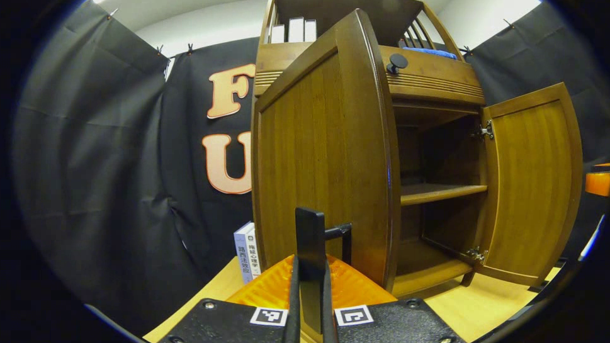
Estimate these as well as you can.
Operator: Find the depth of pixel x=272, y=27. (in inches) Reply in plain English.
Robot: In camera coordinates, pixel x=272, y=27 has a depth of 16.5 in.
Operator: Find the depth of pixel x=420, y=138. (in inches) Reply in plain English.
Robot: In camera coordinates, pixel x=420, y=138 has a depth of 26.3 in.
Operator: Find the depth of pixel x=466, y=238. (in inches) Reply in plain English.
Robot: In camera coordinates, pixel x=466, y=238 has a depth of 16.6 in.
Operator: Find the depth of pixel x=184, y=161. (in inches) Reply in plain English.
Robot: In camera coordinates, pixel x=184, y=161 has a depth of 33.7 in.
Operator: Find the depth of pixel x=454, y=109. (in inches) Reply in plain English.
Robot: In camera coordinates, pixel x=454, y=109 has a depth of 13.6 in.
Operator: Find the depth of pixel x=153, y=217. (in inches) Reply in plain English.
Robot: In camera coordinates, pixel x=153, y=217 has a depth of 27.9 in.
